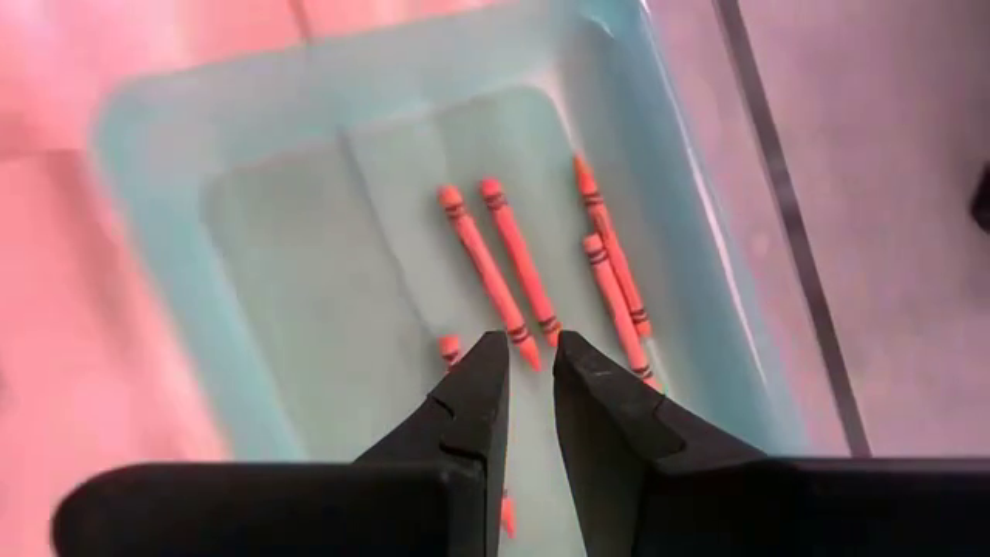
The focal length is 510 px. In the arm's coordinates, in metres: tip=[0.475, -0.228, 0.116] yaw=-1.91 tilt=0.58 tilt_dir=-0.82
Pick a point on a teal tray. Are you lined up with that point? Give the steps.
Teal tray: at (280, 153)
Where the gripper would land: (437, 356)
Offset right in the image ≈ -0.068 m
Offset up in the image ≈ 0.081 m
Image right, in the arm's axes = (cos(yaw), sin(yaw)) = (cos(-1.91), sin(-1.91)) = (-0.333, -0.943)
Image up, in the arm's axes = (-sin(yaw), cos(yaw)) = (0.943, -0.333)
Move = offset right * image right + offset up * image up = -0.068 * (-0.333, -0.943) + 0.081 * (0.943, -0.333) = (0.099, 0.037) m
Goal = tip + move = (0.475, -0.228) + (0.099, 0.037) = (0.574, -0.191) m
Length of the move = sqrt(0.099^2 + 0.037^2) = 0.106 m
Lined up (within 0.02 m)? 0.106 >= 0.02, so no
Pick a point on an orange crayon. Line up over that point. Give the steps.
Orange crayon: at (593, 198)
Where the gripper would land: (437, 356)
Offset right in the image ≈ 0.071 m
Offset up in the image ≈ 0.074 m
Image right, in the arm's axes = (cos(yaw), sin(yaw)) = (cos(-1.91), sin(-1.91)) = (-0.333, -0.943)
Image up, in the arm's axes = (-sin(yaw), cos(yaw)) = (0.943, -0.333)
Move = offset right * image right + offset up * image up = 0.071 * (-0.333, -0.943) + 0.074 * (0.943, -0.333) = (0.046, -0.092) m
Goal = tip + move = (0.475, -0.228) + (0.046, -0.092) = (0.521, -0.320) m
Length of the move = sqrt(0.046^2 + (-0.092)^2) = 0.103 m
Lined up to begin with (within 0.02 m)? 0.103 >= 0.02, so no
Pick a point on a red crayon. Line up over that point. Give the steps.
Red crayon: at (452, 201)
Where the gripper would land: (437, 356)
Offset right in the image ≈ 0.003 m
Offset up in the image ≈ 0.066 m
Image right, in the arm's axes = (cos(yaw), sin(yaw)) = (cos(-1.91), sin(-1.91)) = (-0.333, -0.943)
Image up, in the arm's axes = (-sin(yaw), cos(yaw)) = (0.943, -0.333)
Move = offset right * image right + offset up * image up = 0.003 * (-0.333, -0.943) + 0.066 * (0.943, -0.333) = (0.061, -0.025) m
Goal = tip + move = (0.475, -0.228) + (0.061, -0.025) = (0.536, -0.253) m
Length of the move = sqrt(0.061^2 + (-0.025)^2) = 0.066 m
Lined up to begin with (within 0.02 m)? 0.066 >= 0.02, so no
